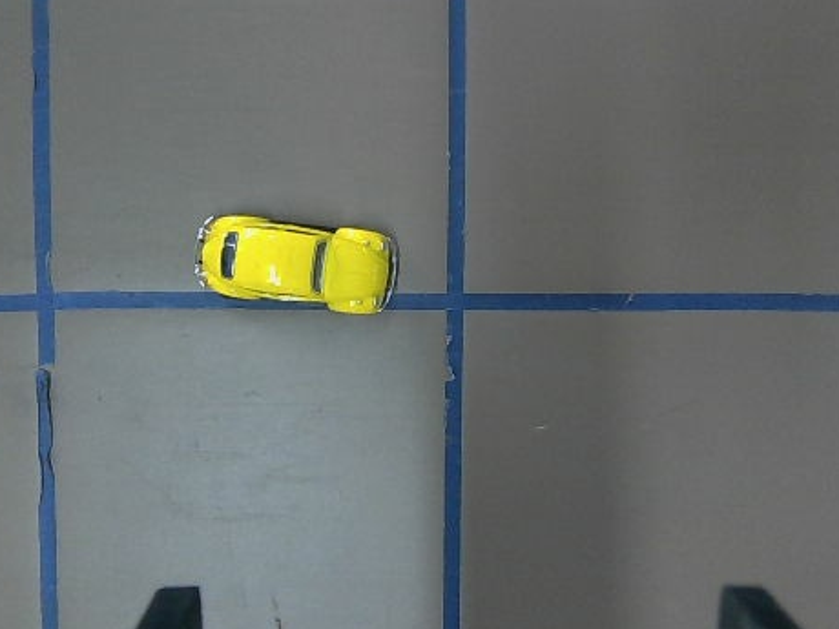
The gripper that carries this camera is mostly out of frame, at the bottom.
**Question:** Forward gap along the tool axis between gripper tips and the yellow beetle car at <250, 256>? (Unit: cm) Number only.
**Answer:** 30.6

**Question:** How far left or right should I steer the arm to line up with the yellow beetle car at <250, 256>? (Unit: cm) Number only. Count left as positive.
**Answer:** 8.9

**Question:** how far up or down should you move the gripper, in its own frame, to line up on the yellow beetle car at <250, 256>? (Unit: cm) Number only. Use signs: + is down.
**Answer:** -4.9

